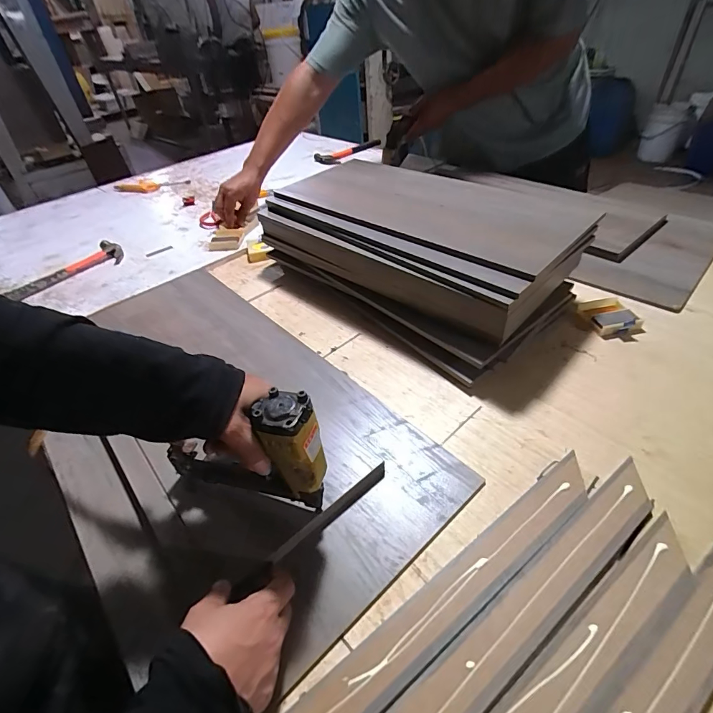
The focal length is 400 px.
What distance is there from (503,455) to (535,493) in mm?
57

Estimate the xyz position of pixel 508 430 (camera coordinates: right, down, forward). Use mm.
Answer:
(191, 94, 509)

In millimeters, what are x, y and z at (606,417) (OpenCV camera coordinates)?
(319, 77, 515)

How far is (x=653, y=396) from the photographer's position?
1.734 ft

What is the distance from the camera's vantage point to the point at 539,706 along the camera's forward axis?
309 millimetres

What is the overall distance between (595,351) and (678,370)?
0.341 feet

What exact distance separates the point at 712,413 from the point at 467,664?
429 millimetres

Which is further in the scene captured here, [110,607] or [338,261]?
[338,261]

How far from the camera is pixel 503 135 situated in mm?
1065

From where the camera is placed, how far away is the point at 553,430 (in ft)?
1.65

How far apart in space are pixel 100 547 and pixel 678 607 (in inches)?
22.09

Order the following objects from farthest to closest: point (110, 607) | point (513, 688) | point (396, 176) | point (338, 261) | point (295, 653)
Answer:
1. point (396, 176)
2. point (338, 261)
3. point (110, 607)
4. point (295, 653)
5. point (513, 688)

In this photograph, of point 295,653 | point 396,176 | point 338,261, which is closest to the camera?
point 295,653

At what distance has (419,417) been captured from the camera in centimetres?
53.7

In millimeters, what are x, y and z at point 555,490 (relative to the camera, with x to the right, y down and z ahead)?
(215, 145, 435)

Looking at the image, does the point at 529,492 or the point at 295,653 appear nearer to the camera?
the point at 295,653

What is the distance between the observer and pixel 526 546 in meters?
0.40

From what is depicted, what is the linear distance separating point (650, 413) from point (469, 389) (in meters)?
0.22

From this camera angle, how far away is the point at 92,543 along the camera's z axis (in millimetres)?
439

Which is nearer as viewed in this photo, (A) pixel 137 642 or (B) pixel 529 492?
(A) pixel 137 642

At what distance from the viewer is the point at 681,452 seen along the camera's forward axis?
0.46 meters

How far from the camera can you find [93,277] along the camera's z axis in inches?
34.62

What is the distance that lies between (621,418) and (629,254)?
415 mm
